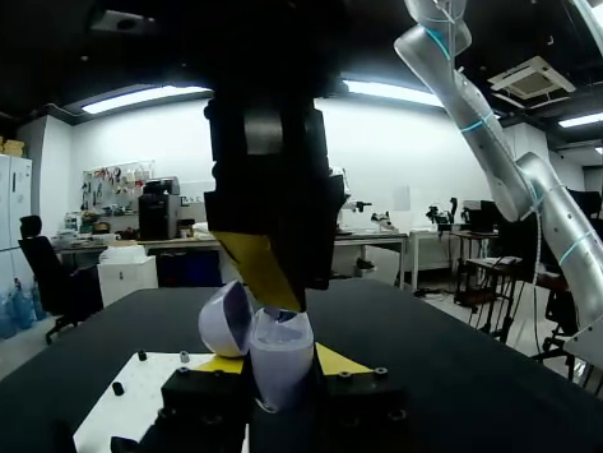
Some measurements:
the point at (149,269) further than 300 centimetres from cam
no
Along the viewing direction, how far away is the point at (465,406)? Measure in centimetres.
18.3 centimetres, roughly.
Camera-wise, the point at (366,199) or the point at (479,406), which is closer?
Pretty sure it's the point at (479,406).
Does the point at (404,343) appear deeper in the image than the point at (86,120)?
no
